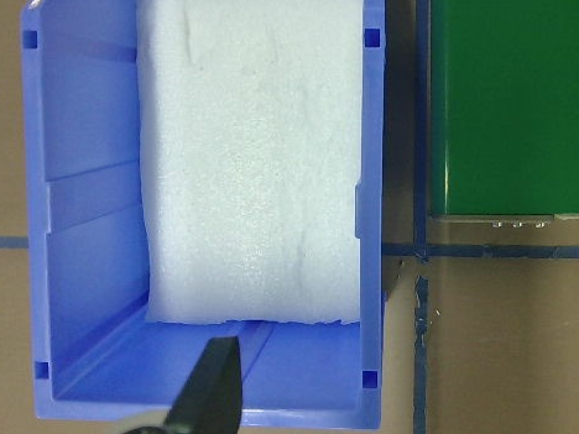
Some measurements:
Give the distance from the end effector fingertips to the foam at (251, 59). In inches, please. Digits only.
11.9
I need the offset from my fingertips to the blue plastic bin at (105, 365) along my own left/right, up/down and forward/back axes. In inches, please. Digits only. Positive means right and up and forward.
(-7.2, -4.4, 7.9)
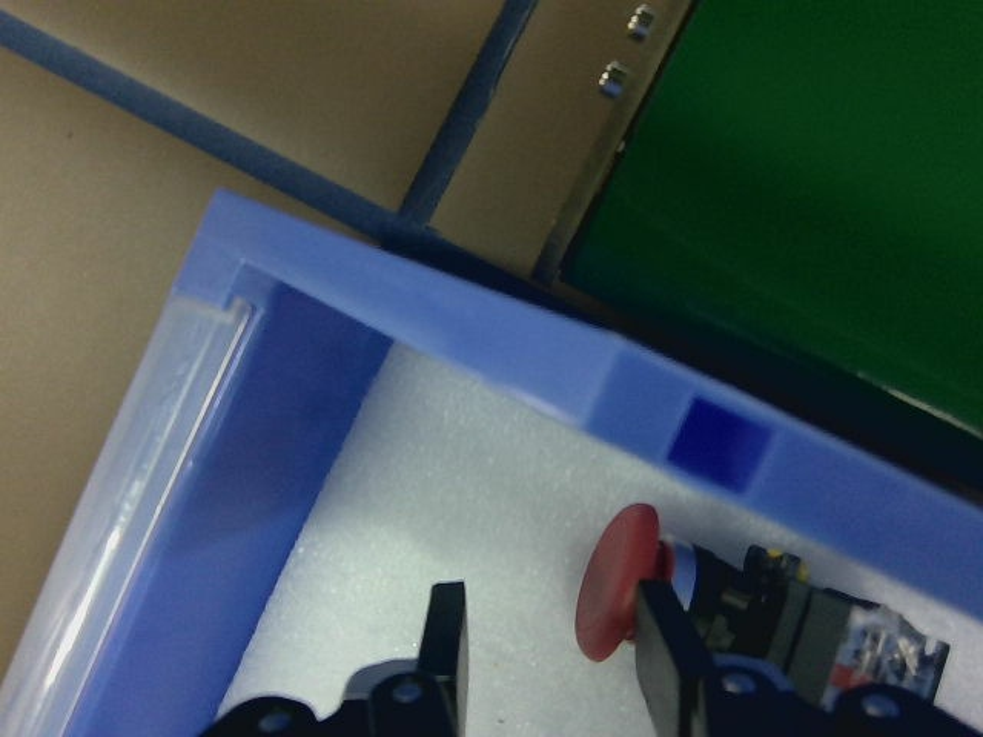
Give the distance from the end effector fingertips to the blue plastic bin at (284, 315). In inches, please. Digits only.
3.6
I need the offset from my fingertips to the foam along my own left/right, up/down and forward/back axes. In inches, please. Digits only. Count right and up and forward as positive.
(-0.9, 0.9, 1.5)
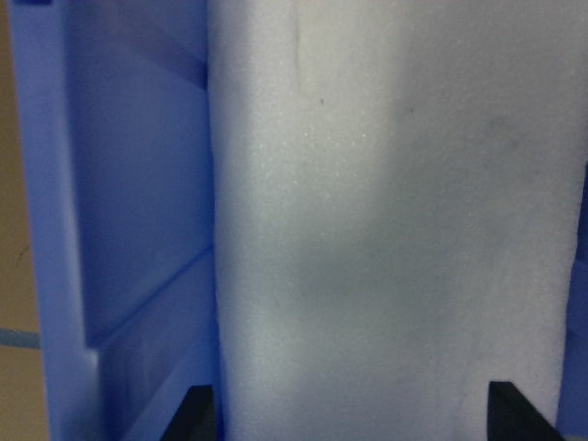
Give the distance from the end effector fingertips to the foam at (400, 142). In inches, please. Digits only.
4.4
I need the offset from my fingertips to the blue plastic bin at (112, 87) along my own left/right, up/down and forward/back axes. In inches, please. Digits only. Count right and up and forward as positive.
(-2.6, 4.0, -1.1)
